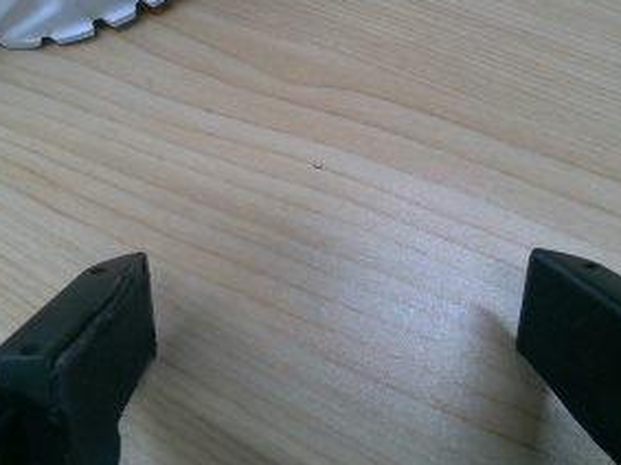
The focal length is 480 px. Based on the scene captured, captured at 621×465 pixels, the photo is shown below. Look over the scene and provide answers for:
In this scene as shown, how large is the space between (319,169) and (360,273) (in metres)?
0.032

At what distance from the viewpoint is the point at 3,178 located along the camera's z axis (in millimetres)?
125

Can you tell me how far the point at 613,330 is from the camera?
67 mm

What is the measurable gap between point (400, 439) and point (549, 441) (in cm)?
2.9

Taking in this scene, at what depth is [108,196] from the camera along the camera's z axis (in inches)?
4.82

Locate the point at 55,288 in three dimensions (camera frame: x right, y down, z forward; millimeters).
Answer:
(-60, 13, 109)

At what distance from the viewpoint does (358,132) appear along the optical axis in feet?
0.441

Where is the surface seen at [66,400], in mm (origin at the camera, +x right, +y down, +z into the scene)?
(-30, 20, 56)

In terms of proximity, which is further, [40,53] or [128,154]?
[40,53]

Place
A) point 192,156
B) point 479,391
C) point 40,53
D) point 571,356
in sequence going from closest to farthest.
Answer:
point 571,356, point 479,391, point 192,156, point 40,53

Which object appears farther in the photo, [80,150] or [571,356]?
[80,150]

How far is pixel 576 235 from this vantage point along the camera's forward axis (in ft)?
0.388

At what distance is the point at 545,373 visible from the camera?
0.275 feet

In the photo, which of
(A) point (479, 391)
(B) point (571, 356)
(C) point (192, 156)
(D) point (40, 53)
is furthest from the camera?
(D) point (40, 53)

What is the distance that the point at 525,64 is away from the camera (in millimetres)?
149

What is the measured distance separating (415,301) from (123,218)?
7.4 cm

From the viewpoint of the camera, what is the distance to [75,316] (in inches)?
2.53

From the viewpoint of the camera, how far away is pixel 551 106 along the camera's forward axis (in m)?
0.140

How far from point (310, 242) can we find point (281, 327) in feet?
0.074

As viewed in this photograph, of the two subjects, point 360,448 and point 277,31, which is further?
point 277,31

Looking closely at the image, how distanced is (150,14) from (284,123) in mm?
67

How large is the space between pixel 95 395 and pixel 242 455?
0.039 metres

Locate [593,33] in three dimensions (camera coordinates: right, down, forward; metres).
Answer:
(0.091, -0.064, 0.156)
